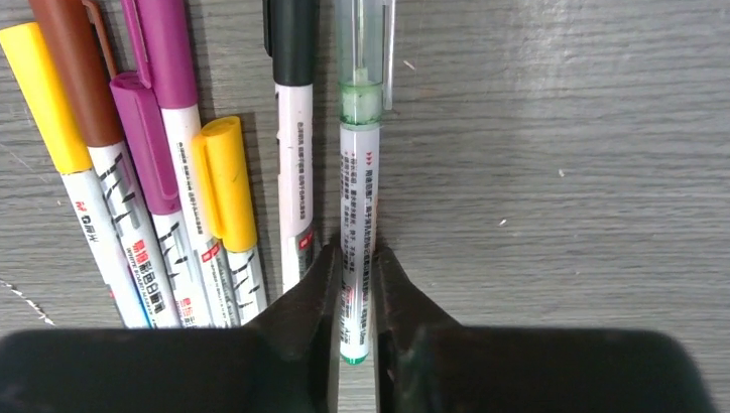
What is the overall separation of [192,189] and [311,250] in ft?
0.136

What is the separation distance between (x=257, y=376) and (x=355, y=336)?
0.380 ft

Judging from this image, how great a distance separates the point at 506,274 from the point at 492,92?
0.212 feet

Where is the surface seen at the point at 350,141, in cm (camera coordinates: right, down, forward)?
(-0.4, -1.8, 12.2)

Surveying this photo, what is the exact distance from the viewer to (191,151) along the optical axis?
124 millimetres

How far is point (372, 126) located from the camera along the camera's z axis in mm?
121

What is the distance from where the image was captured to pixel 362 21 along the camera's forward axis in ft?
0.357

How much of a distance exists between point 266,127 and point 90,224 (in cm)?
6.6

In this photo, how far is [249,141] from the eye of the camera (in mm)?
133

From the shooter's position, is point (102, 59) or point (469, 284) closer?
point (102, 59)

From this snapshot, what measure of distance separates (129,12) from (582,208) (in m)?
0.139

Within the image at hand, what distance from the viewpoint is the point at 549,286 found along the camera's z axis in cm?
15.4

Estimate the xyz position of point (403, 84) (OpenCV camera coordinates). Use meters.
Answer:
(0.011, -0.034, 0.122)

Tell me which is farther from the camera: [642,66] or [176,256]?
[176,256]

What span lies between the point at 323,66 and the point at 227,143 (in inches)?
1.36

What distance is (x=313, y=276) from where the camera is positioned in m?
0.111

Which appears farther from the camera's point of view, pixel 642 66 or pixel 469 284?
pixel 469 284

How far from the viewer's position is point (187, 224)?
0.137 meters

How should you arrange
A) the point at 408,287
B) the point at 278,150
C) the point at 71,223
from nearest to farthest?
the point at 408,287, the point at 278,150, the point at 71,223

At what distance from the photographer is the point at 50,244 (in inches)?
6.12

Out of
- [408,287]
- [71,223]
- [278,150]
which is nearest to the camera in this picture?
[408,287]

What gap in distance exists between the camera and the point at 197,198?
132 mm

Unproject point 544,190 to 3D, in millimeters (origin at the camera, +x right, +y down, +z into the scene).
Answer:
(56, -5, 136)
